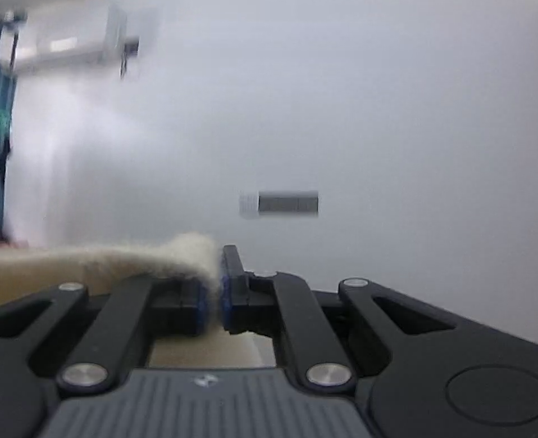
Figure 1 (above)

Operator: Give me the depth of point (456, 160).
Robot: I'd estimate 1.78 m.
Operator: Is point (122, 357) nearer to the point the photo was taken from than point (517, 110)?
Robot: Yes.
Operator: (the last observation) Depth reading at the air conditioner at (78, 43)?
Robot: 1.79 m from the camera.
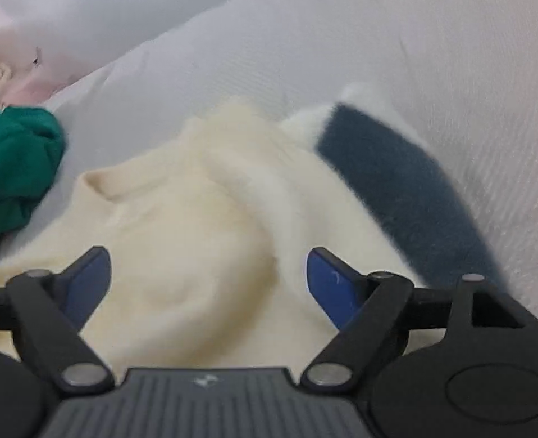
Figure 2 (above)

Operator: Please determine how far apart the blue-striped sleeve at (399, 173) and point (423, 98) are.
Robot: I'd say 0.12 m.
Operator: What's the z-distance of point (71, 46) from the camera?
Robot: Maybe 1.70 m.
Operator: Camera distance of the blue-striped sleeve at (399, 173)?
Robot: 0.22 m.
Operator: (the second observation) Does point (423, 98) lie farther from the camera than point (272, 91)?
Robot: No.
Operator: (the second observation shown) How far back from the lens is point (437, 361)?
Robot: It's 0.06 m away.
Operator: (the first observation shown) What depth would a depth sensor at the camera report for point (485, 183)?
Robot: It's 1.76 m away.
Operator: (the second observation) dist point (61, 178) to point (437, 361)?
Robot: Roughly 0.58 m in a straight line.
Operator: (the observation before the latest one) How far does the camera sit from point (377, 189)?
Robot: Close to 1.83 m.
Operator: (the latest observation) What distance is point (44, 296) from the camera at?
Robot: Roughly 0.08 m.
